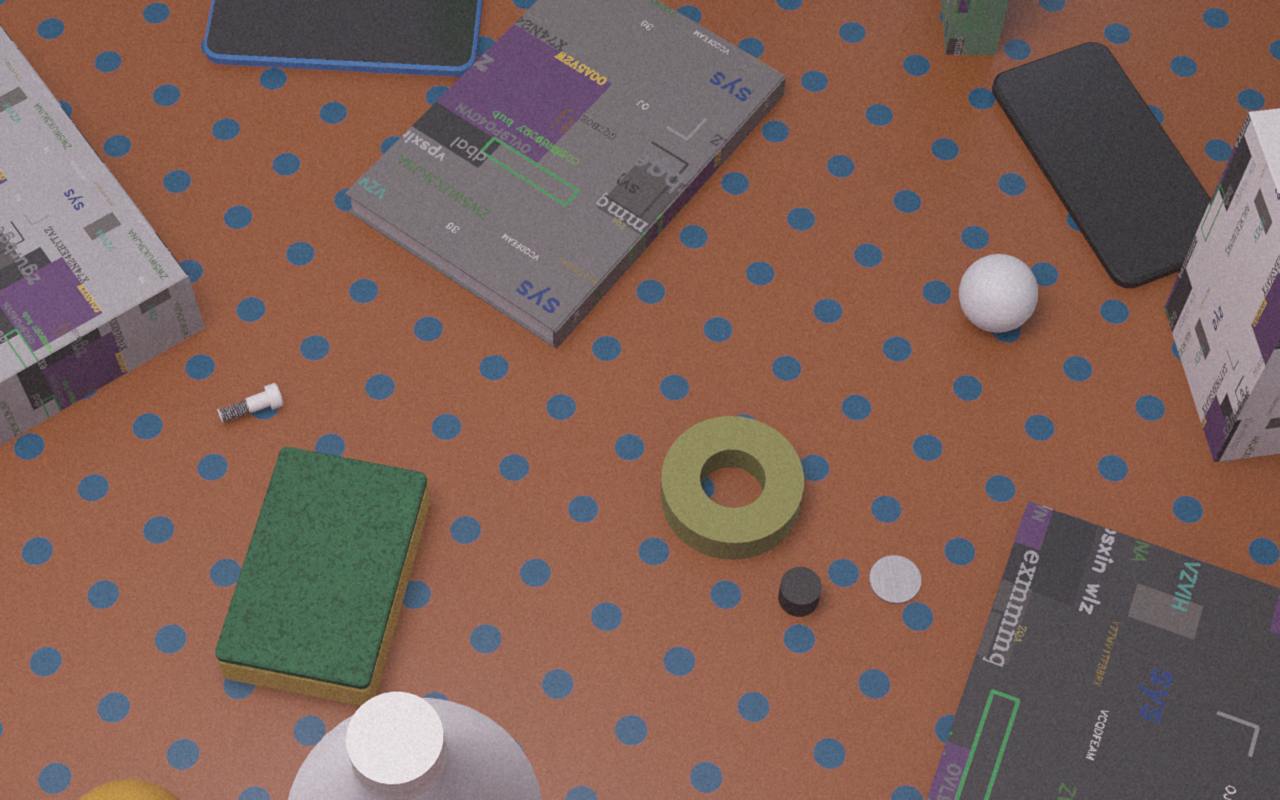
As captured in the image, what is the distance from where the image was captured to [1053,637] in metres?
1.008

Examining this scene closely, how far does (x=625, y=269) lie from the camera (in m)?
1.114

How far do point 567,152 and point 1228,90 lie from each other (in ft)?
1.210

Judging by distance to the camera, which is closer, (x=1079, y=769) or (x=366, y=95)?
(x=1079, y=769)

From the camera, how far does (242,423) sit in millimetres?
1069

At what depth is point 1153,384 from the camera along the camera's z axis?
1.088 metres

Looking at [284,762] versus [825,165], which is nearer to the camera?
[284,762]

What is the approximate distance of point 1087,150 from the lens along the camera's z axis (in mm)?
1150

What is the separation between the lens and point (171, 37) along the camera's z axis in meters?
1.188

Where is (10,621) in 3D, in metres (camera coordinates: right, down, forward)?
(-0.298, 0.105, 1.014)

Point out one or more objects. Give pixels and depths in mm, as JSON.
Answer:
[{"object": "book", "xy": [565, 154], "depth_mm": 1131}, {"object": "ball", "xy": [998, 293], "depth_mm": 1071}]

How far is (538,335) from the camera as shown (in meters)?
1.095

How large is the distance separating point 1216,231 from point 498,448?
1.194 ft

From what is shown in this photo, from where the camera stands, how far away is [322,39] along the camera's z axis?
3.865ft

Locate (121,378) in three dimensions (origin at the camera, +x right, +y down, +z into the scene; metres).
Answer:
(-0.262, -0.011, 1.080)

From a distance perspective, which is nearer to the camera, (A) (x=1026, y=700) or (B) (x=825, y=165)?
(A) (x=1026, y=700)

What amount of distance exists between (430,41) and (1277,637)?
546 millimetres

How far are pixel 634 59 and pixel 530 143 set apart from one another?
3.12 inches
